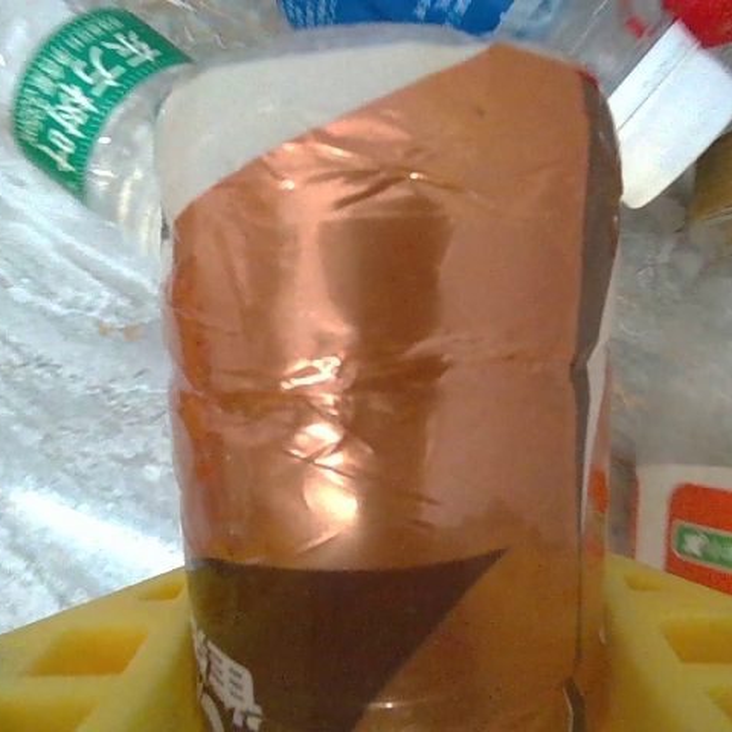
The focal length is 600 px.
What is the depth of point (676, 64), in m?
0.109
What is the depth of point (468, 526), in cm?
5.5
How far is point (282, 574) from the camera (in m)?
0.055
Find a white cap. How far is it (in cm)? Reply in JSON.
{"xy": [677, 99], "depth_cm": 10.9}
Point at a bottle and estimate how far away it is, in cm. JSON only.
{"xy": [394, 217], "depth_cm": 5.3}
